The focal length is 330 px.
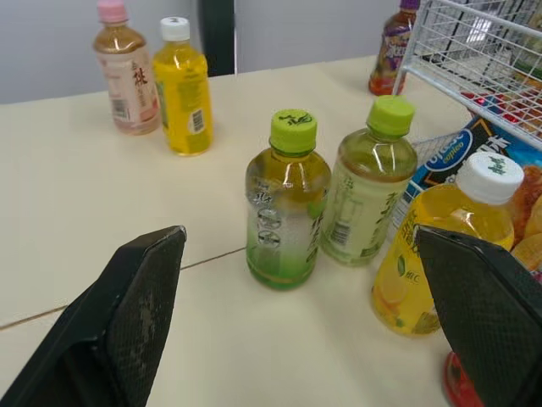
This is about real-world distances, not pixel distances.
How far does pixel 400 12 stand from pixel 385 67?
3.18 inches

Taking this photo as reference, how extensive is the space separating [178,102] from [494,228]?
322mm

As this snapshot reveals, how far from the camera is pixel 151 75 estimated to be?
1.386ft

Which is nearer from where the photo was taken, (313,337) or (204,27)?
(313,337)

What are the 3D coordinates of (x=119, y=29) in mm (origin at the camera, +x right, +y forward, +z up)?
(-174, 378, 200)

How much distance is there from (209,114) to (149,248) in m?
0.364

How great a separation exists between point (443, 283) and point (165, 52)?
0.359 metres

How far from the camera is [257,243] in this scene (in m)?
0.268

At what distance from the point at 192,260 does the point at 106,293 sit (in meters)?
0.270

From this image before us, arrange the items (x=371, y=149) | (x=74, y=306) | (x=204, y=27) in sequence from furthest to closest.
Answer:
1. (x=204, y=27)
2. (x=371, y=149)
3. (x=74, y=306)

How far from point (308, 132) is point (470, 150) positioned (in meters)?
0.203

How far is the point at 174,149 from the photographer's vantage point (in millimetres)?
424

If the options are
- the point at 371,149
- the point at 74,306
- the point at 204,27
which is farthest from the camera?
the point at 204,27

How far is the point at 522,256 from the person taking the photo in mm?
277

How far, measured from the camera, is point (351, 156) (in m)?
0.253

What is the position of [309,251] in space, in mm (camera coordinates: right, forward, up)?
(30, 270, -37)

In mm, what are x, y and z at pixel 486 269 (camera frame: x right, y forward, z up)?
(45, 71, -14)

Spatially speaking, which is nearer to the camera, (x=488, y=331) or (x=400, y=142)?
(x=488, y=331)

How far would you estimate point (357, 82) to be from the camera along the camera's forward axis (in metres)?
0.628

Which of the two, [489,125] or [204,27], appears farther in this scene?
[204,27]

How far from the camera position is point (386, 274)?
10.21 inches

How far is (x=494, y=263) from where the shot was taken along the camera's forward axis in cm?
7.1

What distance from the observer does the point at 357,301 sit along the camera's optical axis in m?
0.306
